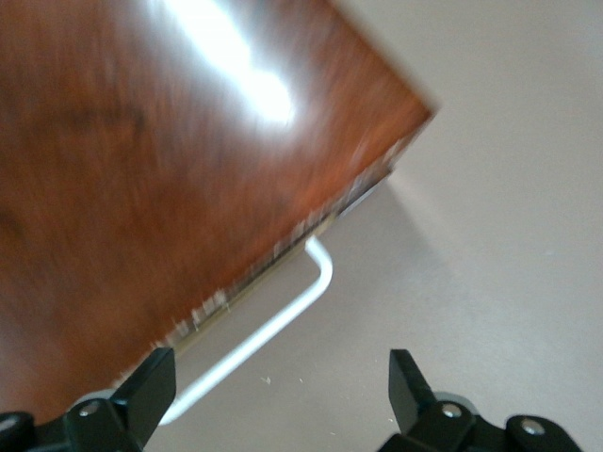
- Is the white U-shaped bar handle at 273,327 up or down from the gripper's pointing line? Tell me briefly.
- Go down.
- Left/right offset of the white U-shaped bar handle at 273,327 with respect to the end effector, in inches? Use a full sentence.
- Measured left/right from the fingertips, the white U-shaped bar handle at 273,327 sits 0.9 in left.
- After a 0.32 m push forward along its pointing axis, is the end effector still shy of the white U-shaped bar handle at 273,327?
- nope
